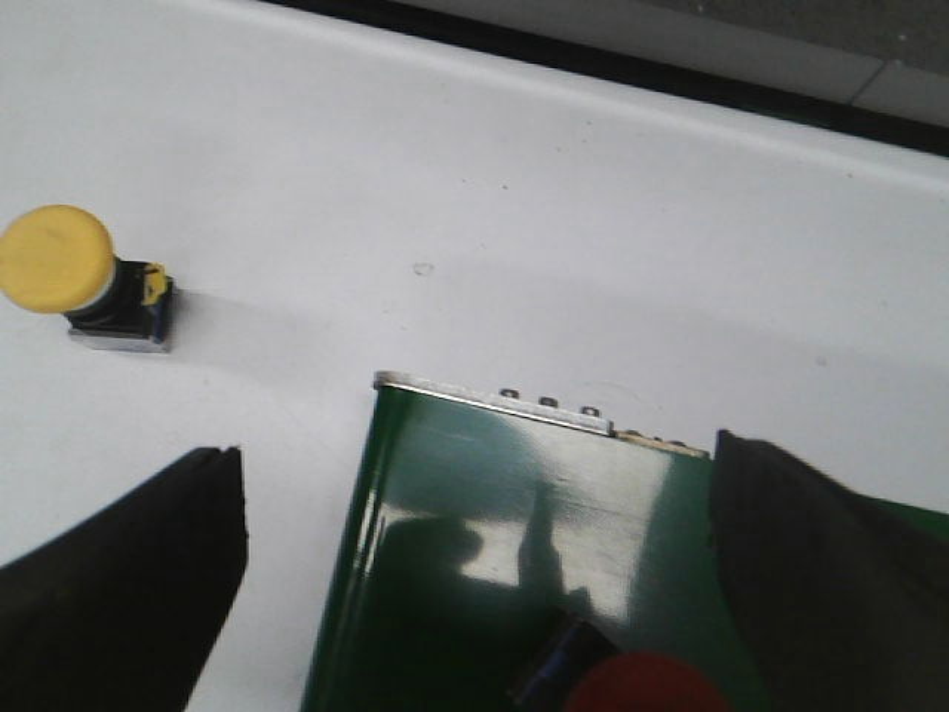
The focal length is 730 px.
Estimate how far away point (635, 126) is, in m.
0.354
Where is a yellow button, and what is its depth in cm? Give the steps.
Position in the image: (57, 255)
Edge pixels: (57, 205), (57, 312)
Apparent size = 312 - 205 = 107 px
Actual size ≈ 3.6 cm
Depth = focal length * actual size / apparent size = 730 * 3.6 / 107 = 24.6 cm
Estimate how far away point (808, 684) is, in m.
0.086
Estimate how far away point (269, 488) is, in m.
0.294
